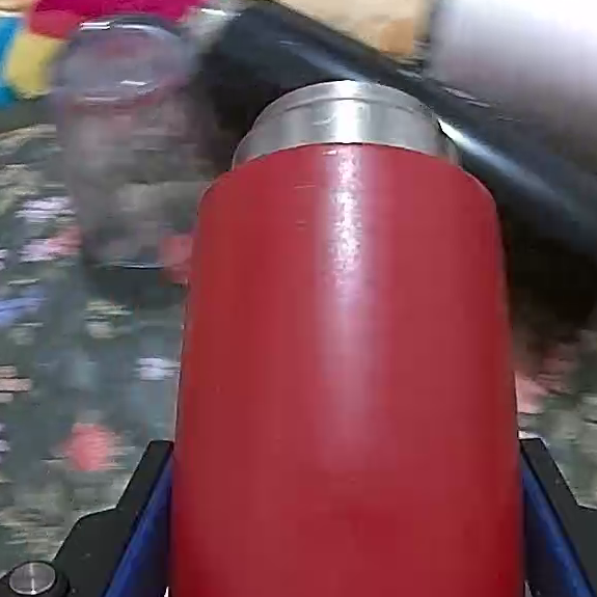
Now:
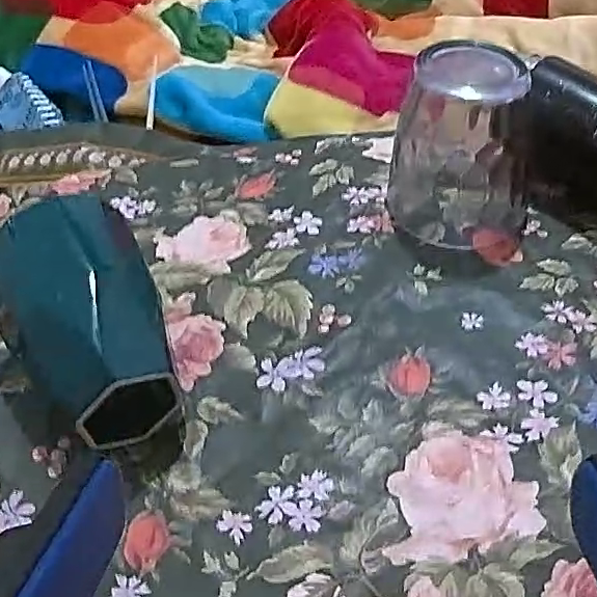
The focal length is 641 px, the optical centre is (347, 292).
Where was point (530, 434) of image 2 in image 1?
hidden
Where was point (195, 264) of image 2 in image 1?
out of view
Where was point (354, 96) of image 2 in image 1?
hidden
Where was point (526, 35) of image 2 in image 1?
out of view
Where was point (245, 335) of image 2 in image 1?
out of view
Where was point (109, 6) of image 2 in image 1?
out of view
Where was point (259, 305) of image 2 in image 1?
out of view
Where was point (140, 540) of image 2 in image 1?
out of view
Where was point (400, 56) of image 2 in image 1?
out of view
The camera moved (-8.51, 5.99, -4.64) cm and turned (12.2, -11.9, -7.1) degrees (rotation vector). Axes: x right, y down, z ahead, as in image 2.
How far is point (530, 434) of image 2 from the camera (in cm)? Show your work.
Match in image 1: hidden, so can't triangulate
Depth ≈ 24.3 cm
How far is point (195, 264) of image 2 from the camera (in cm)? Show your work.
Match in image 1: out of view, so can't triangulate
Depth ≈ 31.6 cm
